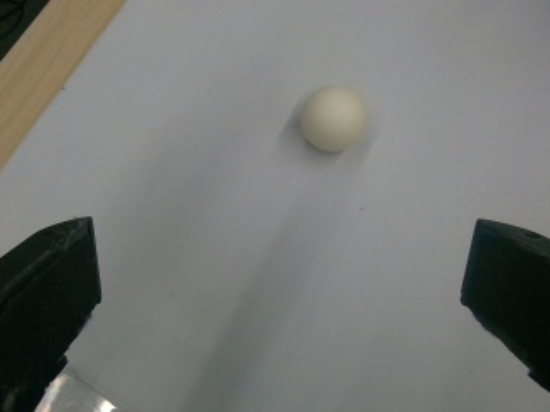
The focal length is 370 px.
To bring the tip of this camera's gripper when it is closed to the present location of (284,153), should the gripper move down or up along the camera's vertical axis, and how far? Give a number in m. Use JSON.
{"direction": "up", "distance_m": 0.044}

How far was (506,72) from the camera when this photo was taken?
0.884ft

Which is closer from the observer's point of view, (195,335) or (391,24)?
(195,335)

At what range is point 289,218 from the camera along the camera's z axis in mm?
247

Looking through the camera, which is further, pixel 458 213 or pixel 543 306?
pixel 458 213

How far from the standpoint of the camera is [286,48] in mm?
292

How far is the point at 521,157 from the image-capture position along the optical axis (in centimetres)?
24.9

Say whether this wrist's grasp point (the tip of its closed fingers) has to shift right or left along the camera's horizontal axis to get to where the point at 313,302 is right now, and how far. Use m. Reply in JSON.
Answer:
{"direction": "right", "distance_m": 0.022}

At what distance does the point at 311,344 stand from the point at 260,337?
3.1cm

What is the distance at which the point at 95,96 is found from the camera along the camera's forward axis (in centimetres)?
28.9

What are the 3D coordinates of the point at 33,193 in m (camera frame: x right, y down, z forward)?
(-0.181, -0.010, 0.265)

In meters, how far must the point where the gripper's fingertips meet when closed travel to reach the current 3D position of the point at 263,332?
0.13

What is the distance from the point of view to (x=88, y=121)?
11.12 inches

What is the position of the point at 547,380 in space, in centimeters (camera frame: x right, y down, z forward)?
(5.0, 3.2, 7.2)

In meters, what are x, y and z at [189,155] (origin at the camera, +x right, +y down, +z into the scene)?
(-0.062, -0.037, 0.268)

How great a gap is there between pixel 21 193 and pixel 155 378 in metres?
0.17

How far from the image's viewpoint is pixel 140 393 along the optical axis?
21.7cm

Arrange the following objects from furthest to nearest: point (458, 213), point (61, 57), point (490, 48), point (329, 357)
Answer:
point (61, 57)
point (490, 48)
point (458, 213)
point (329, 357)

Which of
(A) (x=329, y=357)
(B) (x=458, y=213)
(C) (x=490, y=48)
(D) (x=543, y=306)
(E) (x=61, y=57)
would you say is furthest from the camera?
(E) (x=61, y=57)

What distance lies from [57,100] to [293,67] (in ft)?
0.63

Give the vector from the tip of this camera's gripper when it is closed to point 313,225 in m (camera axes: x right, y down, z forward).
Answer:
(0.023, 0.005, 0.130)

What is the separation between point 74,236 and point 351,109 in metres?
0.18

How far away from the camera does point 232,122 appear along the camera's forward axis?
0.900 feet

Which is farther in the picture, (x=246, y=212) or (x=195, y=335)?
(x=246, y=212)

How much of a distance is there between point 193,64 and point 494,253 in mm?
269

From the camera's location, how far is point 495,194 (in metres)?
0.24

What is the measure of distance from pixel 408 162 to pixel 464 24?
0.12 meters
